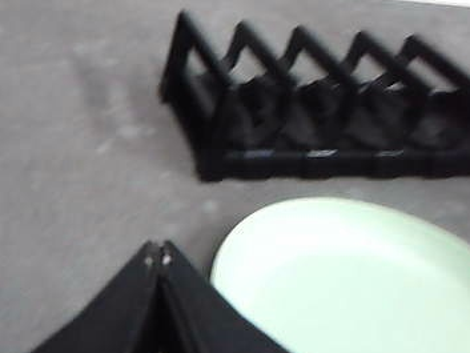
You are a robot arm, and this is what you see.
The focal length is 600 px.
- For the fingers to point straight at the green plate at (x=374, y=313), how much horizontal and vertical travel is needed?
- 0.123 meters to the right, 0.142 meters down.
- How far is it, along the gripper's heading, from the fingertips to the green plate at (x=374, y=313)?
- Approximately 0.174 meters.
